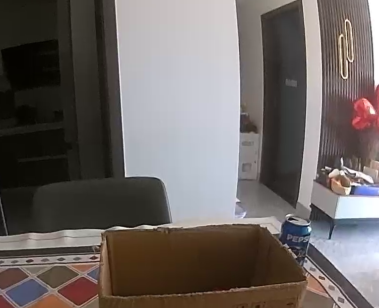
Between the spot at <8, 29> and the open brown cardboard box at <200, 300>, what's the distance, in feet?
Approx. 6.0 feet.

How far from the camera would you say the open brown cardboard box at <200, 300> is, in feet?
Approx. 0.9 feet.

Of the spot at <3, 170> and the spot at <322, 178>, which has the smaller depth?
The spot at <3, 170>.

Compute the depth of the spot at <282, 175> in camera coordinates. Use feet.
Approx. 11.1 feet.

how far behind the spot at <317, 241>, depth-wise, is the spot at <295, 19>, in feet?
Approx. 1.8 feet.

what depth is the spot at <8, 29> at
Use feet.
Approx. 4.9 feet.

